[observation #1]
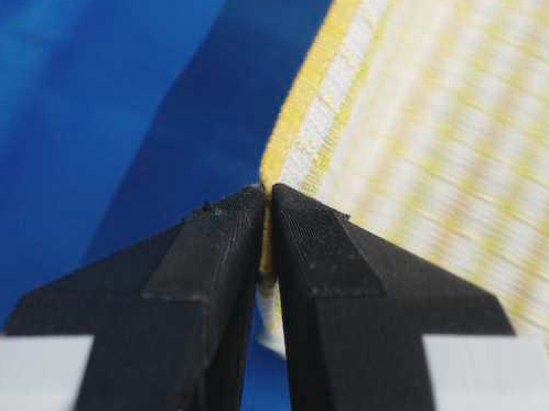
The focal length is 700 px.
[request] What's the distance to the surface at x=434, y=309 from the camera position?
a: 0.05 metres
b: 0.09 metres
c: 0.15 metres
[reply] b
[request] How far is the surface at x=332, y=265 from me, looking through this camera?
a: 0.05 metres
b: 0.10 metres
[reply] b
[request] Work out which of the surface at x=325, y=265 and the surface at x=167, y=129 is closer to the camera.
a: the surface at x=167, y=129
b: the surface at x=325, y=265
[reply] b
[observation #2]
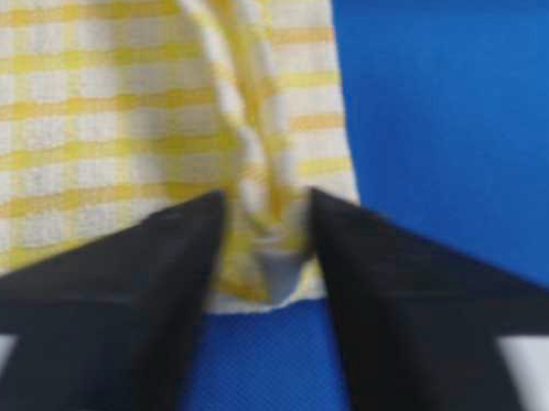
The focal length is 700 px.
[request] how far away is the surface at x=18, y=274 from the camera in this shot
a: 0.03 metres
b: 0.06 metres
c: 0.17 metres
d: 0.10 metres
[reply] d
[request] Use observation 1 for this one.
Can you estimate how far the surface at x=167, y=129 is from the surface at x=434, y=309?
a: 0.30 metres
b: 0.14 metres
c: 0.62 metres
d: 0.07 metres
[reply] b
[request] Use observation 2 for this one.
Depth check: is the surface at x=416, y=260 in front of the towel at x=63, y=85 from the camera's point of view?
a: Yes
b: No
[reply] a
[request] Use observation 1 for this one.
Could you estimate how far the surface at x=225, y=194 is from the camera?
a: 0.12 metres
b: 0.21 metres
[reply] b
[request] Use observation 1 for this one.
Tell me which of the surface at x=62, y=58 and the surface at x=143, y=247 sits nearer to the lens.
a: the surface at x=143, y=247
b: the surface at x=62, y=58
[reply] a
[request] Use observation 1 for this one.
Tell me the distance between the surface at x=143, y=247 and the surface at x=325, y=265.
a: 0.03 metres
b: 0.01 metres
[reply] a
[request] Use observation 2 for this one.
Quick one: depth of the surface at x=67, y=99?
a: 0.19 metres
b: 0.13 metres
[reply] a
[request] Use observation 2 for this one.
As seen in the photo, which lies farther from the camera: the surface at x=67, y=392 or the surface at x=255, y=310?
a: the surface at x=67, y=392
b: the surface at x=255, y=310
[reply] b
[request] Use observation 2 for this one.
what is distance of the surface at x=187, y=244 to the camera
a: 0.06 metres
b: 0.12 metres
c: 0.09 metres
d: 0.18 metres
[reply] b
